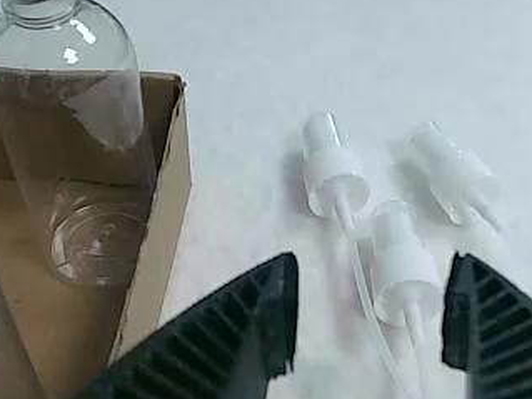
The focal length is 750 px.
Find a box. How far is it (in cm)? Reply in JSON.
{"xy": [77, 329], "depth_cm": 24.9}
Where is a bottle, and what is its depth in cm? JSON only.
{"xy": [59, 65], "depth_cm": 19.9}
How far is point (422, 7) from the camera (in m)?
0.408
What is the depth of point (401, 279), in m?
0.245
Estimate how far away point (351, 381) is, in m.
0.238
